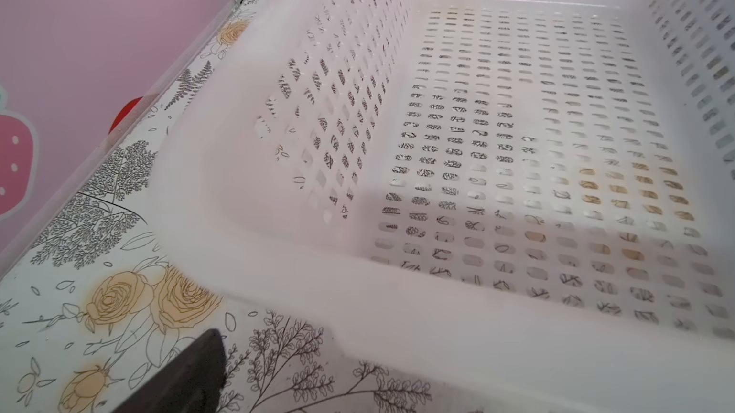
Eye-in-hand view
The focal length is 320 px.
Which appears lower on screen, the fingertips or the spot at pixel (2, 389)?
the spot at pixel (2, 389)
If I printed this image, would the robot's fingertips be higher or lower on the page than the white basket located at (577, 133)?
lower
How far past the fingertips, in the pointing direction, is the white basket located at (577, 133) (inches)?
~5 in
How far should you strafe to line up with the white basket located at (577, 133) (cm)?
13 cm to the right
